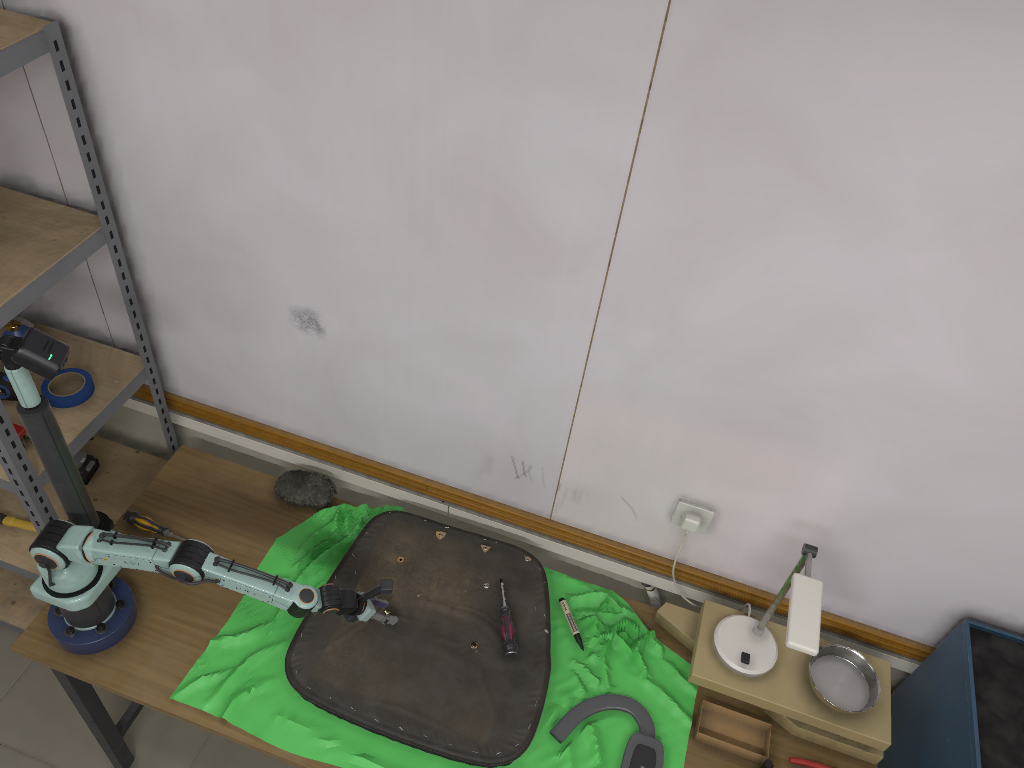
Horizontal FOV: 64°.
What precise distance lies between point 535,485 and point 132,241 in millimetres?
1085

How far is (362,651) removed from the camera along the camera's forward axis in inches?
68.60

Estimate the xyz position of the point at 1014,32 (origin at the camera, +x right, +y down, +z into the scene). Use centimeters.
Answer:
(64.7, -45.2, 105.4)

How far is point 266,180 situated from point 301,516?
852 mm

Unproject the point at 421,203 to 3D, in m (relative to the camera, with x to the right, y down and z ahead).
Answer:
(-0.169, -0.338, 1.531)

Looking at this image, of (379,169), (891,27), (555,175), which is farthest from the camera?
(379,169)

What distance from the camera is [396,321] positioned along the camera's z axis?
175.7cm

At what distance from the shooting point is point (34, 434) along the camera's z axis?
4.899 feet

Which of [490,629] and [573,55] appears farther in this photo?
[490,629]

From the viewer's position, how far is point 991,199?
1200 millimetres

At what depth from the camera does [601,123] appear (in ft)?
4.31

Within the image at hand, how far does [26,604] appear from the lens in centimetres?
248.1

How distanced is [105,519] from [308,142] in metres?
0.92

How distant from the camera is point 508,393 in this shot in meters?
1.79

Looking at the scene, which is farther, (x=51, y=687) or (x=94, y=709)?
(x=51, y=687)

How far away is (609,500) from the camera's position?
1923 millimetres

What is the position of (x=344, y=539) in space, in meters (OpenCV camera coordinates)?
(-0.405, 0.376, 1.978)

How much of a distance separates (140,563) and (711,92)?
130.0cm

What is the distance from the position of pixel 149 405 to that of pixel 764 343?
1.64m

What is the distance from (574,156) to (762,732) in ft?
4.22

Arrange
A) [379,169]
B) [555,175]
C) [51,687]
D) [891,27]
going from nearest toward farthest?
[891,27]
[555,175]
[379,169]
[51,687]

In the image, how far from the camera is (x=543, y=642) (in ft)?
5.91

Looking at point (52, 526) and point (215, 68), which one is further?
point (52, 526)
